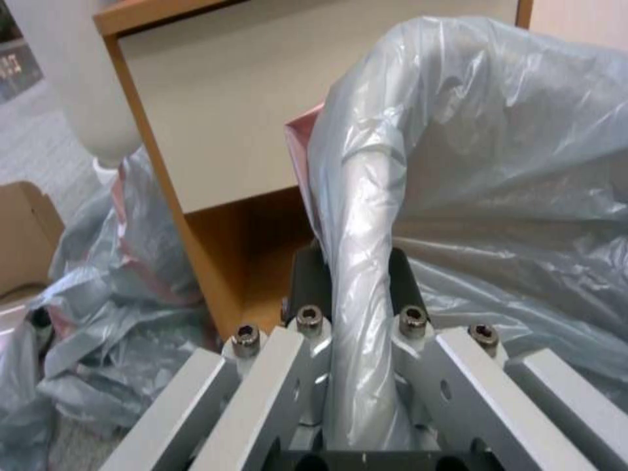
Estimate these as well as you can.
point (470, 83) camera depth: 0.120m
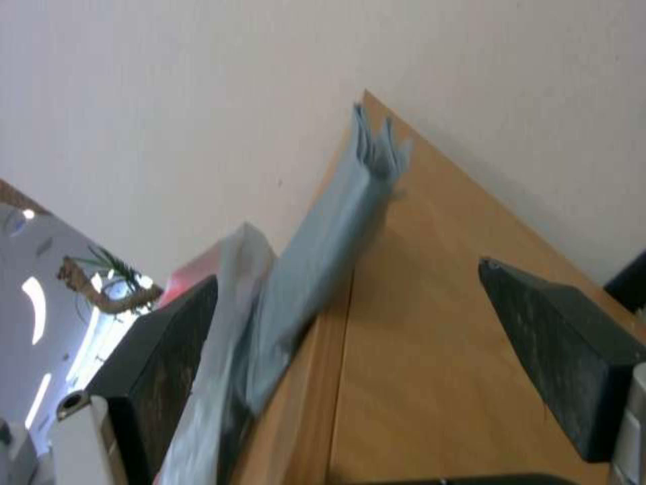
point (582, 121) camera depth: 0.347m
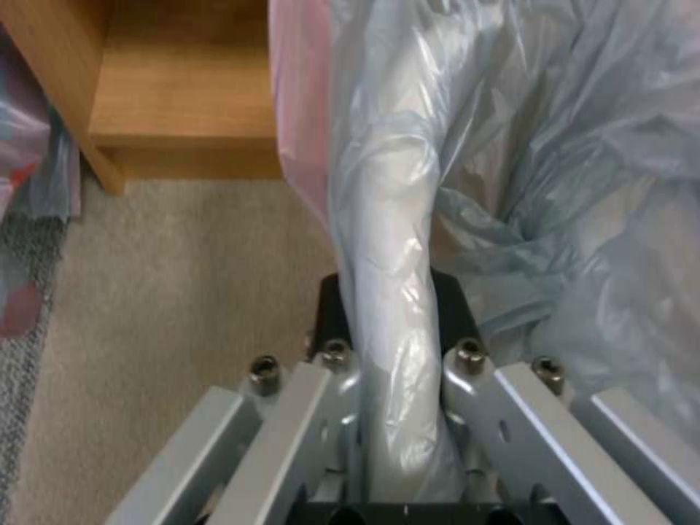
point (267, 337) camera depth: 0.293m
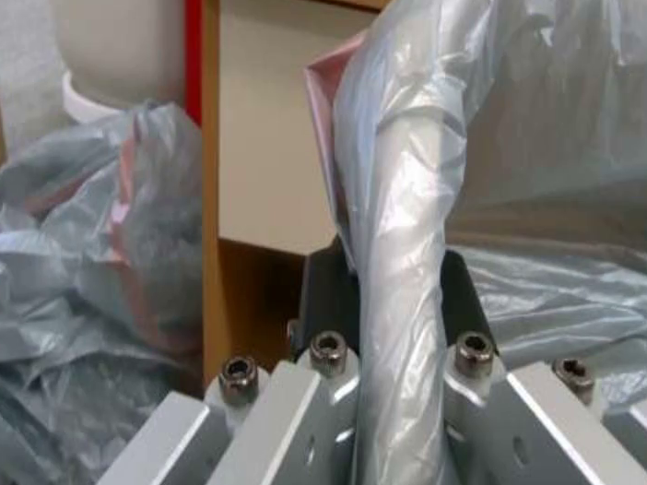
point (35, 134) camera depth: 1.035m
